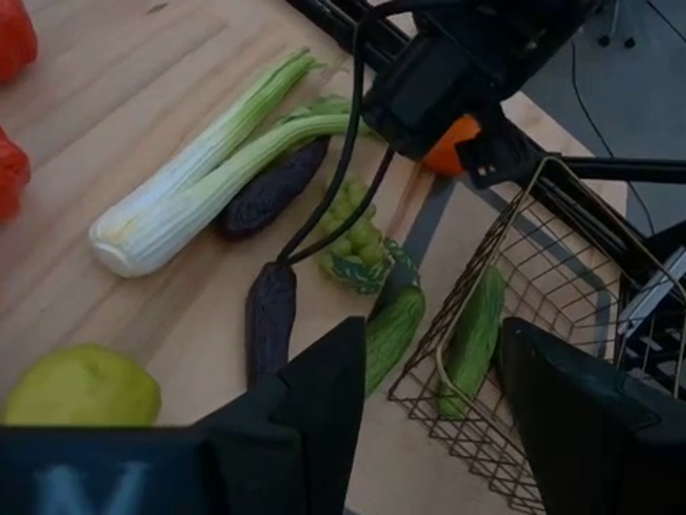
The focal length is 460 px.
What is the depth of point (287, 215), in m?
0.425
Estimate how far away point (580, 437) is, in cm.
7.0
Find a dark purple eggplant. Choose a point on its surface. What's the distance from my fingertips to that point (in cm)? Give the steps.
Where the fingertips would meet: at (441, 343), depth: about 11.0 cm
Dark purple eggplant: at (260, 200), depth: about 38.6 cm
Ahead = object depth - fingertip depth = 38.6 - 11.0 = 27.6 cm
Right of the fingertips: about -12.5 cm
Down from the fingertips: about -7.0 cm
Distance = sqrt(ahead^2 + right^2 + down^2) = sqrt(27.6^2 + (-12.5)^2 + (-7.0)^2) = 31.1 cm
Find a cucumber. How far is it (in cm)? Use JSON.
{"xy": [473, 345], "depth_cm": 43.1}
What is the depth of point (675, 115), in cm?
322.3
